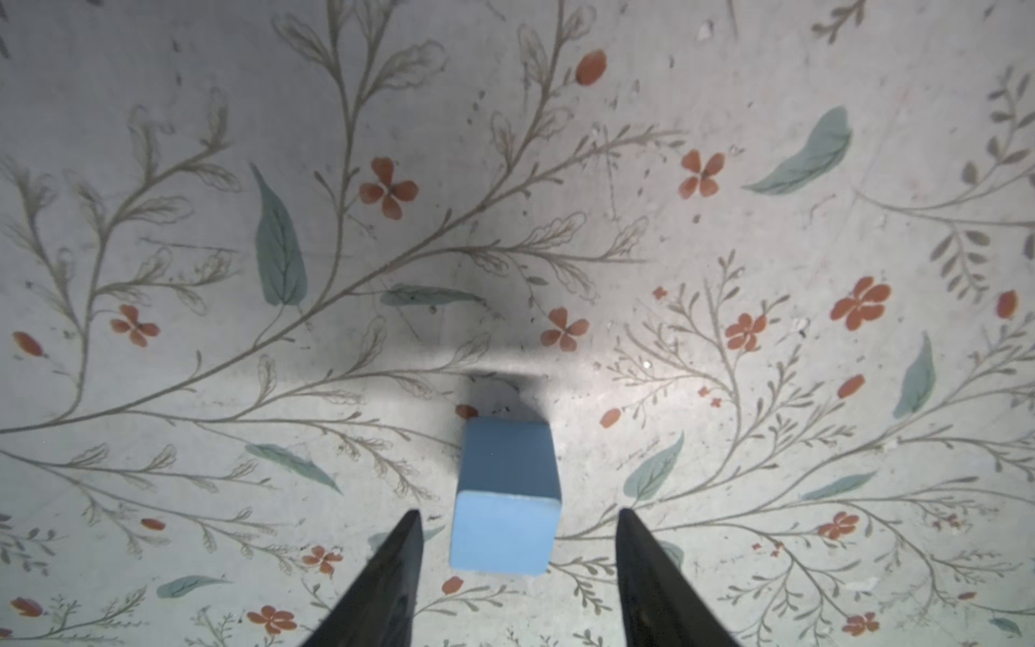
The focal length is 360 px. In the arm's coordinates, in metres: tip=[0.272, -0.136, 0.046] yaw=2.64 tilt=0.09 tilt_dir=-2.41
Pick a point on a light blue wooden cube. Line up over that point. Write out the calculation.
Light blue wooden cube: pixel (506, 503)
Spot straight below the gripper: (514, 511)
Offset right in the image ≈ -0.003 m
Offset up in the image ≈ 0.003 m
Image right, in the arm's axes = (cos(yaw), sin(yaw)) = (cos(2.64), sin(2.64)) = (-0.877, 0.481)
Image up, in the arm's axes = (-sin(yaw), cos(yaw)) = (-0.481, -0.877)
Move = offset right * image right + offset up * image up = -0.003 * (-0.877, 0.481) + 0.003 * (-0.481, -0.877) = (0.001, -0.004) m
Goal = tip + move = (0.272, -0.136) + (0.001, -0.004) = (0.273, -0.140) m
Length of the move = sqrt(0.001^2 + (-0.004)^2) = 0.004 m
Lined up to begin with (within 0.02 m)? 0.004 < 0.02, so yes
